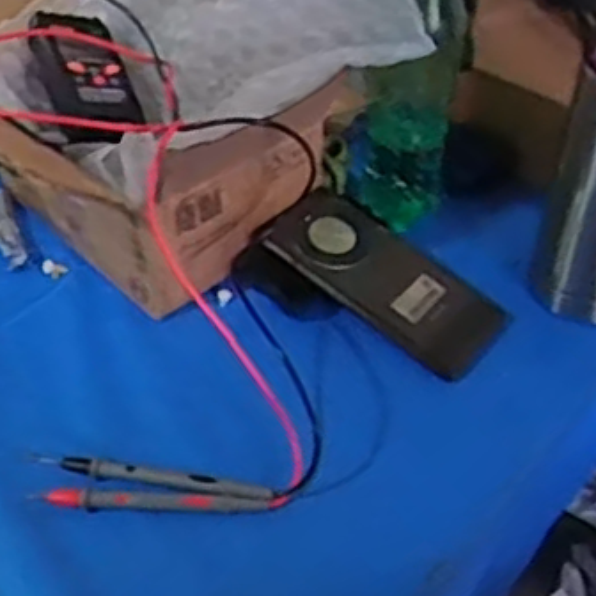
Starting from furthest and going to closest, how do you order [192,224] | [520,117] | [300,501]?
[520,117] > [192,224] > [300,501]

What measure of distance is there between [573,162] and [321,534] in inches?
11.40

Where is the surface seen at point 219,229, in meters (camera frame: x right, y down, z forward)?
(-0.052, -0.045, 0.684)

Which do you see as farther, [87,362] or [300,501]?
[87,362]

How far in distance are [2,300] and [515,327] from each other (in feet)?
1.165

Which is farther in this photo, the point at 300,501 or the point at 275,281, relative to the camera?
the point at 275,281

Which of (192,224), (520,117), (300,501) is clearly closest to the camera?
(300,501)

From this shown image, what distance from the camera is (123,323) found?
27.26 inches

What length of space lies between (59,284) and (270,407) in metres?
0.195

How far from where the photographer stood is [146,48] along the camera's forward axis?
2.459ft

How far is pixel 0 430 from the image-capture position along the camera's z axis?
0.637 metres

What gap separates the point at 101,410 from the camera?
2.096 feet

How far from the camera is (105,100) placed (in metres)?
0.716

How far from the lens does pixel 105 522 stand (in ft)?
1.915

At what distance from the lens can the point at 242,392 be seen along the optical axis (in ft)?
2.029

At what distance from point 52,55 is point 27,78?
32 mm

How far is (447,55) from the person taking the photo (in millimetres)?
686

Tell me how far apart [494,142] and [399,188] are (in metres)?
0.097

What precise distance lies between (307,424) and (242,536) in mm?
75

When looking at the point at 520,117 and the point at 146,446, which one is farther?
the point at 520,117

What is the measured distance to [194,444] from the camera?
0.614 meters

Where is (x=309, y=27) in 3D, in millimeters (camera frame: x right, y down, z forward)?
(7, -171, 663)

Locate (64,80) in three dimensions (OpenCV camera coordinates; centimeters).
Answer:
(-15.9, -14.8, 71.0)
